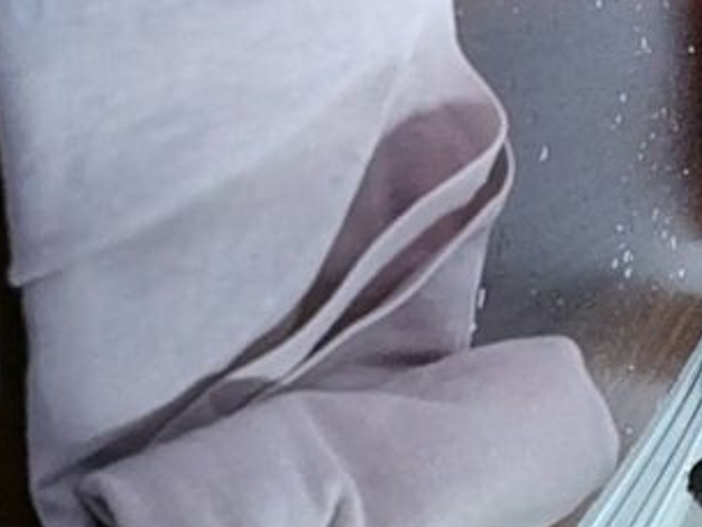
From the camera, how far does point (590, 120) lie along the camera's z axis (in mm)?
243

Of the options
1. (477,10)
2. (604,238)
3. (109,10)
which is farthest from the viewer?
(604,238)

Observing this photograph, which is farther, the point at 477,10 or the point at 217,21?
the point at 477,10

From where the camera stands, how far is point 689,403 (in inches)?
18.27

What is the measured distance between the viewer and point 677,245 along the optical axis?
37.5cm

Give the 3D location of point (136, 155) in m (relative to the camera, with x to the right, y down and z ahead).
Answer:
(-0.026, -0.013, 0.091)

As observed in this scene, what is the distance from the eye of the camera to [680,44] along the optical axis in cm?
35.6

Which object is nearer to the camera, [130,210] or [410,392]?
[130,210]

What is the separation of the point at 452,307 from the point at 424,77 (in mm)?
40

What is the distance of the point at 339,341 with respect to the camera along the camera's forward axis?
11.8cm

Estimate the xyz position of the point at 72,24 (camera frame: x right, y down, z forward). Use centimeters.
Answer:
(-3.2, -2.8, 8.2)

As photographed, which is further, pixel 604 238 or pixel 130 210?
pixel 604 238

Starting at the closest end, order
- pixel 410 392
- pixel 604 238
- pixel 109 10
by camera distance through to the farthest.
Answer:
pixel 109 10 < pixel 410 392 < pixel 604 238

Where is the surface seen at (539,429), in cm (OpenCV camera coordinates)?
(3.1, 2.7, 12.1)

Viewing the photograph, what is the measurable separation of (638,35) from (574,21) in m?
0.079

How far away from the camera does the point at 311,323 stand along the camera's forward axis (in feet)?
0.373

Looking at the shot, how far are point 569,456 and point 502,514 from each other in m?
0.018

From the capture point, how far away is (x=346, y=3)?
112 millimetres

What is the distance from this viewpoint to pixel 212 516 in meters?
0.085

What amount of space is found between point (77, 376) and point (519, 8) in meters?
0.152

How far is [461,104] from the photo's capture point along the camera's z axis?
0.136m

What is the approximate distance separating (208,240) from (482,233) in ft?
0.189
